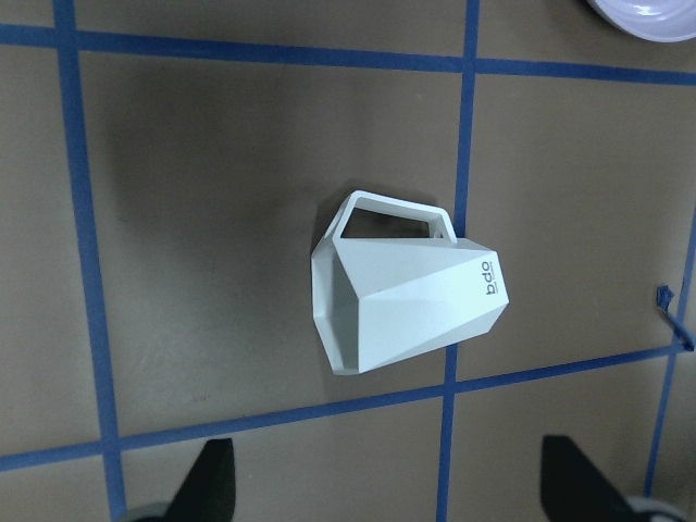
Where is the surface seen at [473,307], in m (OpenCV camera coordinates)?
(0.073, 0.028, 0.304)

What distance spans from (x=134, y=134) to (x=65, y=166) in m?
0.040

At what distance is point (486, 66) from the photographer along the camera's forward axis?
342mm

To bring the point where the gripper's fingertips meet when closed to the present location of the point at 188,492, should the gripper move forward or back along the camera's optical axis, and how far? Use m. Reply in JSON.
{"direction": "back", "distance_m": 0.045}

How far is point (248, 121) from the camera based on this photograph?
300mm

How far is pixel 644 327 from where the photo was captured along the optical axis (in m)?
0.452

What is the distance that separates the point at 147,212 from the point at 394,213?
15.5 cm

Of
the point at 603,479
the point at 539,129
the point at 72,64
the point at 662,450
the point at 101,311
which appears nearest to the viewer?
the point at 603,479

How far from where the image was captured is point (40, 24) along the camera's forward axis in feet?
0.840

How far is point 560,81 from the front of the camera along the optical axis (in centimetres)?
36.2

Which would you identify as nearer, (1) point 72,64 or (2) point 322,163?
(1) point 72,64

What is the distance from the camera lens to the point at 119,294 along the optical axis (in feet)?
0.983

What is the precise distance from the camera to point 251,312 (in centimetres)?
32.9

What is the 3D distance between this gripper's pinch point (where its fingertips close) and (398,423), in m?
0.240

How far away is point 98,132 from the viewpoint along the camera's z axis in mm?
276

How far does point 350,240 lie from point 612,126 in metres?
0.241

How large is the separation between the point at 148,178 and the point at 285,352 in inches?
5.60

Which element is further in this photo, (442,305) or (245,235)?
(245,235)

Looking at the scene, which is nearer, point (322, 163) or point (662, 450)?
point (322, 163)

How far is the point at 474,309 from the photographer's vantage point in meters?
0.305

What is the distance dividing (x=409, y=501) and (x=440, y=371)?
0.116 metres

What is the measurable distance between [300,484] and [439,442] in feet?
0.381

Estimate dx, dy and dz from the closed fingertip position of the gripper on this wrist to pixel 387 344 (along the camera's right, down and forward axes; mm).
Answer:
(8, -11, 121)

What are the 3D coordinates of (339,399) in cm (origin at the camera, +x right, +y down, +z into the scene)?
(-0.9, 10.2, 36.7)

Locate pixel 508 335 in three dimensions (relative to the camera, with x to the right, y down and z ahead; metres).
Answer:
(0.125, 0.060, 0.404)

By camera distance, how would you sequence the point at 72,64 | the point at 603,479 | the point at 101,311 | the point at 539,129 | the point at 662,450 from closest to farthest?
the point at 603,479
the point at 72,64
the point at 101,311
the point at 539,129
the point at 662,450

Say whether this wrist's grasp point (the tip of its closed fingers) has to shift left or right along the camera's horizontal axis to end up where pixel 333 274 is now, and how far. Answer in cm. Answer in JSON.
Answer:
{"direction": "left", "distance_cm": 2.3}
